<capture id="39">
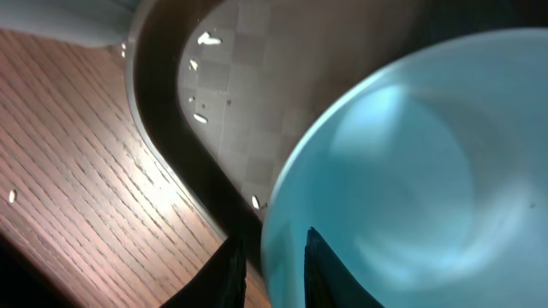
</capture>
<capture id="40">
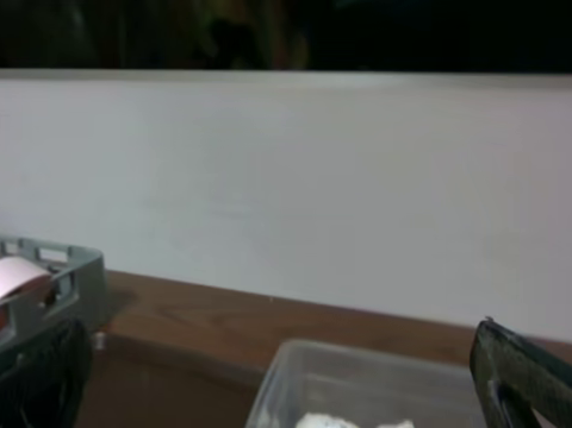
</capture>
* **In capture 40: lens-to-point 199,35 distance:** 23.9in
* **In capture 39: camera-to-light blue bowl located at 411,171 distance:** 4.3in
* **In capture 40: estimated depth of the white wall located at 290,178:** 24.2in
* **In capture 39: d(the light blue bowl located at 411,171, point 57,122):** 6.1in
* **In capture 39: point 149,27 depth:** 3.9in
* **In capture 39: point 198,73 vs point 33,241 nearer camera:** point 198,73
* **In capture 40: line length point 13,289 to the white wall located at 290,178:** 15.4in
